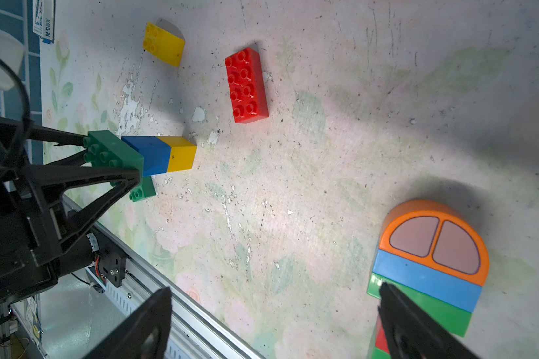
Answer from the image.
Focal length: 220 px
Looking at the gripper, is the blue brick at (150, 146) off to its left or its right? left
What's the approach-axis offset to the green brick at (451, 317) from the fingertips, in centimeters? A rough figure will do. 3 centimeters
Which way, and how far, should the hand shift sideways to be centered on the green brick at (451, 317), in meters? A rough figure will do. right: 0.12 meters
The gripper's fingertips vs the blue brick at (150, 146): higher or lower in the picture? lower
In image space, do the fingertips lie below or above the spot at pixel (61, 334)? above
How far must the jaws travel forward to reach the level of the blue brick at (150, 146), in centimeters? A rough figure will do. 16 centimeters
